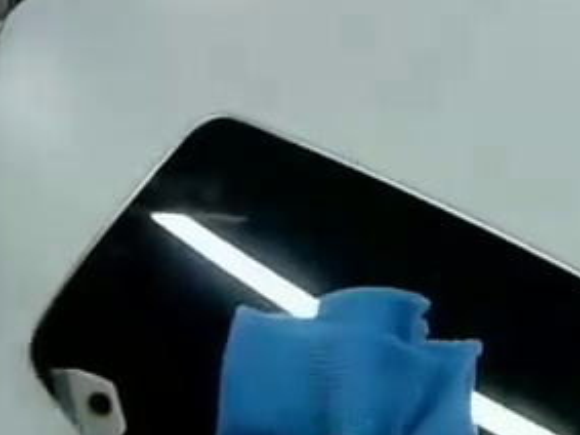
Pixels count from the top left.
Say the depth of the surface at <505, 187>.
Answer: 16.4 cm
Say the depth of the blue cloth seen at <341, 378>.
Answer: 10.8 cm
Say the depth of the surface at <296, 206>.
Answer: 17.7 cm
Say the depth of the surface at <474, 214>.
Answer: 16.2 cm
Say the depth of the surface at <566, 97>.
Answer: 18.1 cm
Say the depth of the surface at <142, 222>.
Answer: 19.5 cm
